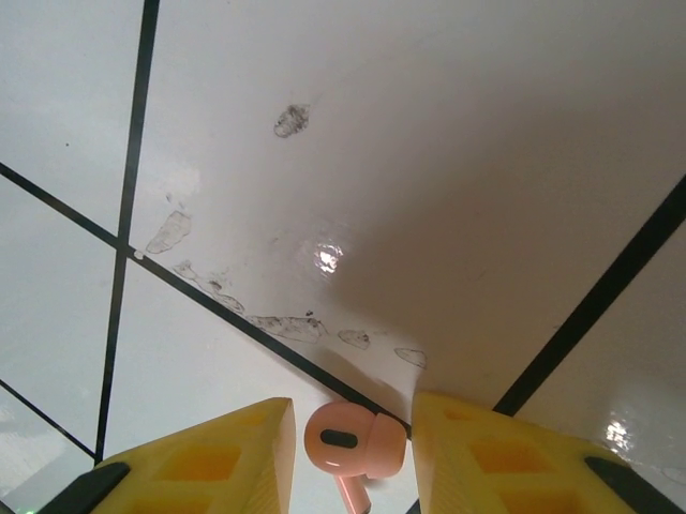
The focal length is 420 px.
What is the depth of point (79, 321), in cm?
13.4
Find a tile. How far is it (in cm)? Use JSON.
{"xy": [68, 53], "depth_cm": 9.7}
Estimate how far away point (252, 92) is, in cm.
8.2
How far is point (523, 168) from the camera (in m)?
0.07
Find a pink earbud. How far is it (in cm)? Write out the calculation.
Position in the image: (351, 443)
Edge pixels: (308, 420), (387, 477)
Span in pixels = sqrt((387 - 308)^2 + (477 - 420)^2) = 97 px
Actual span: about 2.1 cm
Distance = focal length * actual span / span in pixels = 420 * 2.1 / 97 = 9.1 cm
